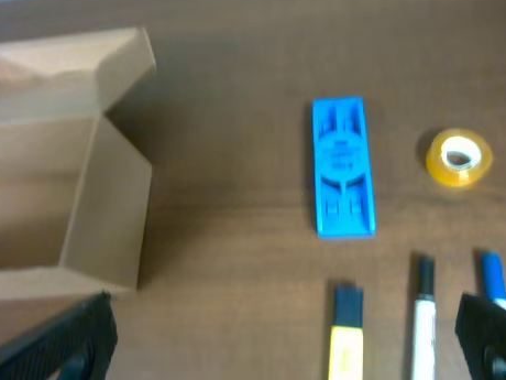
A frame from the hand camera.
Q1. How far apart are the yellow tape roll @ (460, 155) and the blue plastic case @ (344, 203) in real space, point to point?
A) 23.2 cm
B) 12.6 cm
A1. B) 12.6 cm

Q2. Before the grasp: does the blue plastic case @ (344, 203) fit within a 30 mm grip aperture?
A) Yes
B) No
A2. B) No

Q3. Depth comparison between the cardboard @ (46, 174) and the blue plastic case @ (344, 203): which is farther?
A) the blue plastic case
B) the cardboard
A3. B) the cardboard

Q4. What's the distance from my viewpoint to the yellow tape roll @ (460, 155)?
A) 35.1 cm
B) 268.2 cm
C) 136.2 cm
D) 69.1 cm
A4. A) 35.1 cm

